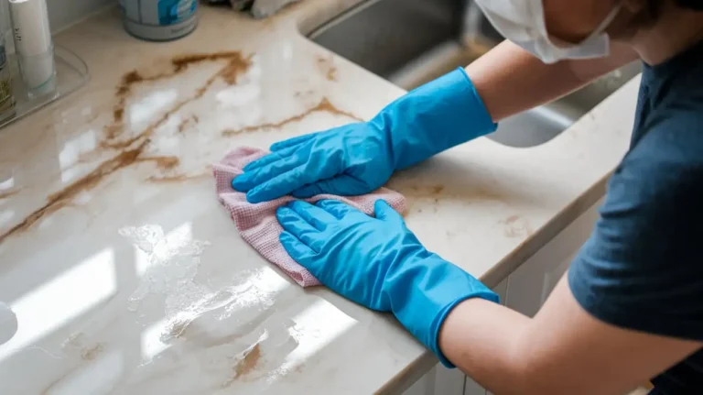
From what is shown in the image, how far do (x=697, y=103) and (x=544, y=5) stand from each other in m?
0.15

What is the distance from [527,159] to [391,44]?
1.80 feet

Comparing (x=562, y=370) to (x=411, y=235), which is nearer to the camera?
(x=562, y=370)

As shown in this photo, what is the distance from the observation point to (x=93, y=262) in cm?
93

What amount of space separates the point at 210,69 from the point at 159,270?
402 mm

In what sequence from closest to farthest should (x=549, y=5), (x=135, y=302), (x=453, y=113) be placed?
(x=549, y=5), (x=135, y=302), (x=453, y=113)

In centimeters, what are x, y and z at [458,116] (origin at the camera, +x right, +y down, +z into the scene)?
(14, -10, 107)

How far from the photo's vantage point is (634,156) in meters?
0.70

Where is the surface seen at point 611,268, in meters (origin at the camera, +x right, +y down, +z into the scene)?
(0.22, 0.06, 0.69)

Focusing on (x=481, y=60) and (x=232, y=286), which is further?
(x=481, y=60)

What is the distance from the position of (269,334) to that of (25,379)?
242 millimetres

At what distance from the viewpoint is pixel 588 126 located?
1.12 meters

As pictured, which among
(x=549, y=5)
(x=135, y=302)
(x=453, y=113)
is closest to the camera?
(x=549, y=5)

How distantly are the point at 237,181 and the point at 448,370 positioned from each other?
346 millimetres

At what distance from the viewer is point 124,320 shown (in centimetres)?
87

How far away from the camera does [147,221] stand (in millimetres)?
981

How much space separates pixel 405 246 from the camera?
0.91 metres

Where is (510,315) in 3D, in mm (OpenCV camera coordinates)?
(160, 119, 843)

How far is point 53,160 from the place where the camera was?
1058 millimetres

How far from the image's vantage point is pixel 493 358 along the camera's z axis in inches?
32.4

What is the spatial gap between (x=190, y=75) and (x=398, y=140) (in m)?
0.35

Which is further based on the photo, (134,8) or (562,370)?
(134,8)

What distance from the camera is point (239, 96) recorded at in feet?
3.85
